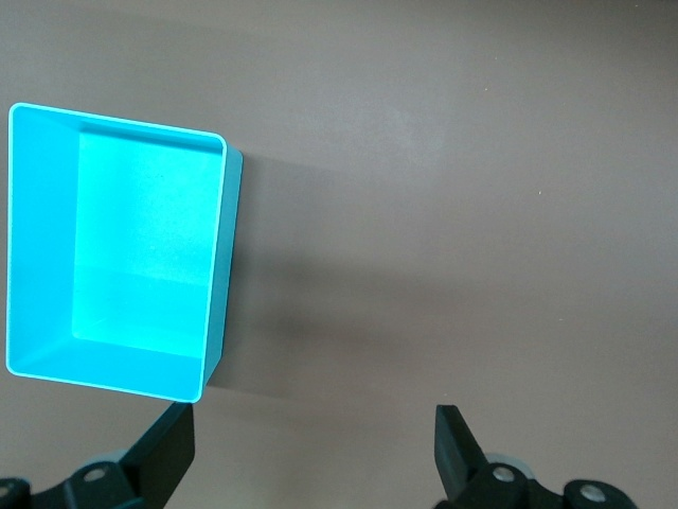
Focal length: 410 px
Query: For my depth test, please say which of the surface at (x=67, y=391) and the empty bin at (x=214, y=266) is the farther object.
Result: The surface at (x=67, y=391)
